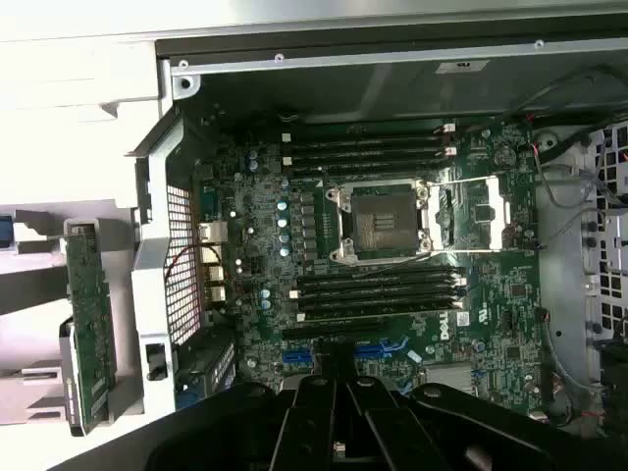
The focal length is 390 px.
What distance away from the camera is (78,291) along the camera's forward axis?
295mm

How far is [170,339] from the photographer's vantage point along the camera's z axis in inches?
8.10

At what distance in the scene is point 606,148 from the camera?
1.174 ft

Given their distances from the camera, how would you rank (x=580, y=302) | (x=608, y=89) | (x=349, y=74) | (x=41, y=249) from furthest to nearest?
(x=580, y=302) > (x=41, y=249) > (x=608, y=89) > (x=349, y=74)

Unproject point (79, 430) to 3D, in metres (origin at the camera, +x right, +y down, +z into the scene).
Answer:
(-0.181, 0.148, 0.296)

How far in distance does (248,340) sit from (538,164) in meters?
0.306

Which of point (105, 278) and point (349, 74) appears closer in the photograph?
point (349, 74)

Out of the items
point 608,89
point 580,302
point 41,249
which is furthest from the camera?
point 580,302

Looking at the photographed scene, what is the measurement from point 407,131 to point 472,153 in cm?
6.4

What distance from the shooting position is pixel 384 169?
13.88 inches

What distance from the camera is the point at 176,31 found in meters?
0.369

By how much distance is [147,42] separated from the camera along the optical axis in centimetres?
19.7

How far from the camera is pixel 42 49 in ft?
1.200

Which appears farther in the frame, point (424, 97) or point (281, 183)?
point (281, 183)

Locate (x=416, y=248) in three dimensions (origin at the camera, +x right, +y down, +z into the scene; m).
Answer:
(0.095, 0.008, 0.354)

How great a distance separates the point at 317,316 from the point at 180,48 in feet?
0.779

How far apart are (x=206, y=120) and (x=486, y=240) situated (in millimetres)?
264

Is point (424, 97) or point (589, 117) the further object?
point (589, 117)

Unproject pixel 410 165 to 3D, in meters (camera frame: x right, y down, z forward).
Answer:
(0.089, -0.068, 0.351)

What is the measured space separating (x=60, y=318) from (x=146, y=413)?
0.225 metres

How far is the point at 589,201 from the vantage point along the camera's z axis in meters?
0.369

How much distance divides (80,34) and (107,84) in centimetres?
23.2

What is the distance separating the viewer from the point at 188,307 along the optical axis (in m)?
0.290
